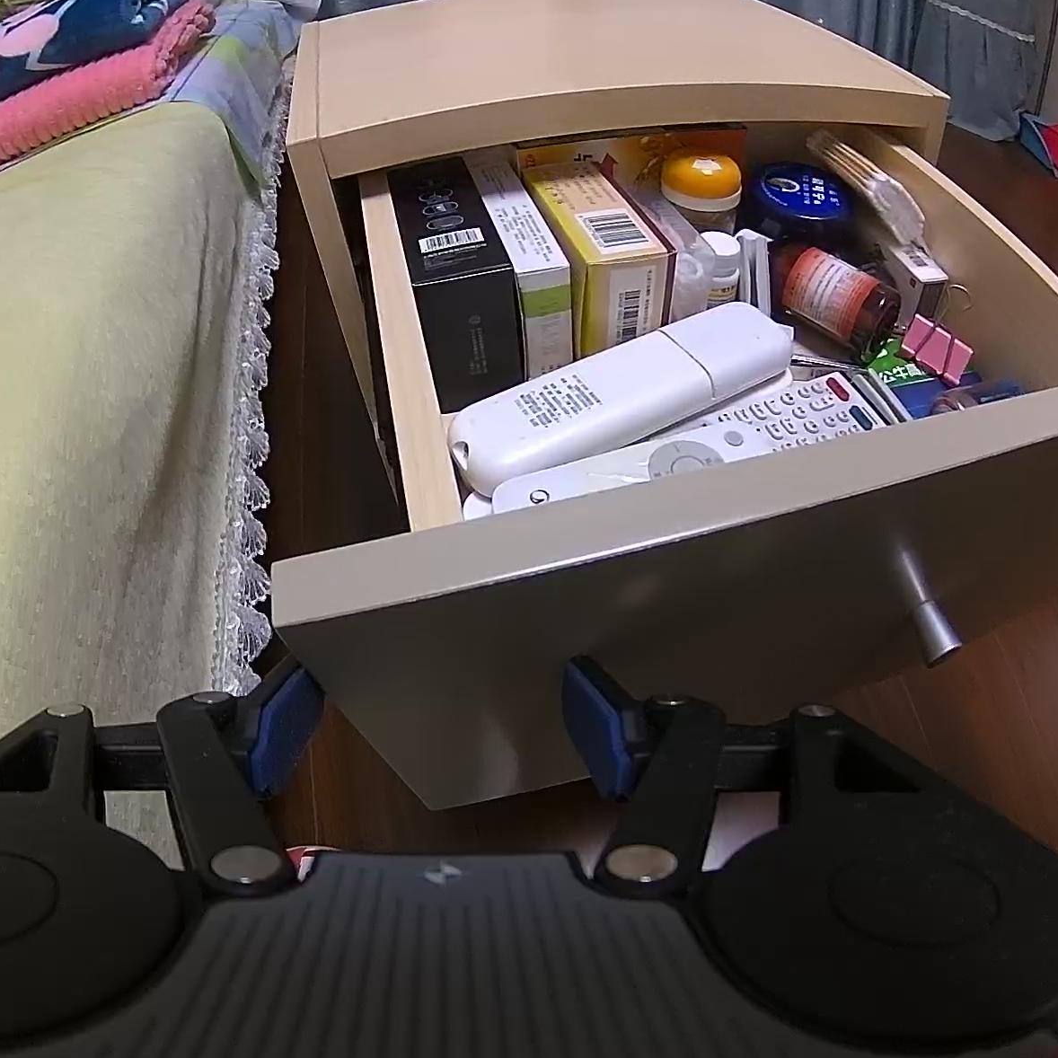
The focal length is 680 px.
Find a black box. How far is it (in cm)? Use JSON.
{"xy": [462, 275], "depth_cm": 26.0}
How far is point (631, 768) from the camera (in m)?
0.095
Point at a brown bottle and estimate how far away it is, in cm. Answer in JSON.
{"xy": [831, 295], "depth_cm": 29.3}
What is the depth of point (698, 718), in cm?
9.4
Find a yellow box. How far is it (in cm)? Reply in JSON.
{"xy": [616, 259], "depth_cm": 26.3}
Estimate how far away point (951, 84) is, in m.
1.327
